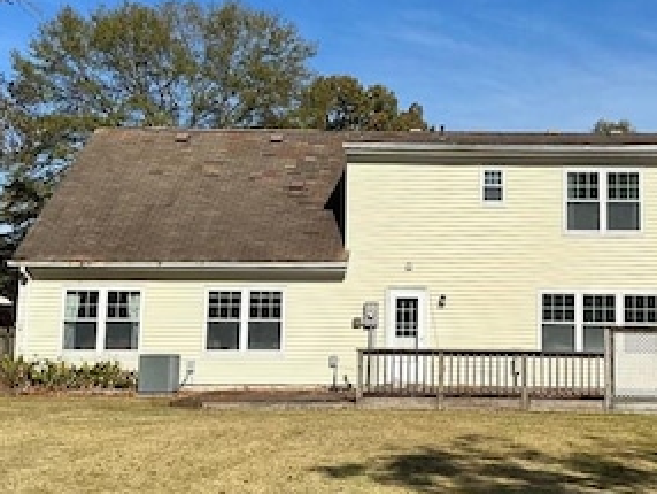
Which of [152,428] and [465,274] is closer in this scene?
[152,428]

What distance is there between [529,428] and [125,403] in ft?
28.0

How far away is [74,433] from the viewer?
13763mm

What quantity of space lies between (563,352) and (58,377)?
1075cm

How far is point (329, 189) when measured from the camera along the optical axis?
23.8 metres

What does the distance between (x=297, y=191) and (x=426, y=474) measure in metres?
14.5

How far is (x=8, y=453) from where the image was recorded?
11.8m

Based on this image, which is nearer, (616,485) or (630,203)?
(616,485)

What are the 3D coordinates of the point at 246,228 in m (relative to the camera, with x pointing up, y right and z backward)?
(0.44, -1.84, -22.39)

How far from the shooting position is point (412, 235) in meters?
21.1

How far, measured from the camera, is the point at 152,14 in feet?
139

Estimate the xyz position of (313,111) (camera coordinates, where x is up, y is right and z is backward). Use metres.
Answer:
(6.25, -0.62, -43.70)

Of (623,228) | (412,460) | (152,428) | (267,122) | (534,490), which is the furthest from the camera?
(267,122)

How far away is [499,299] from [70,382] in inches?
370

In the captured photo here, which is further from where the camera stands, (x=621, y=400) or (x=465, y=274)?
(x=465, y=274)

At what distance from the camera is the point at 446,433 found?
13559 millimetres

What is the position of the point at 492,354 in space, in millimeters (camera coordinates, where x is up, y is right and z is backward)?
(-2045, 3124, -17752)

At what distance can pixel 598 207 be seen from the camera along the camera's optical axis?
20540 millimetres

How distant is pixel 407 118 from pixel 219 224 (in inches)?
956

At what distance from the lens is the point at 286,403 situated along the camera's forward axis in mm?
17293

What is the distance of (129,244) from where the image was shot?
72.8 feet

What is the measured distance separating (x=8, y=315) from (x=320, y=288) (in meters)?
21.7

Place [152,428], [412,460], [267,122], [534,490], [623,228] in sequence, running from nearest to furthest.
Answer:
[534,490] → [412,460] → [152,428] → [623,228] → [267,122]
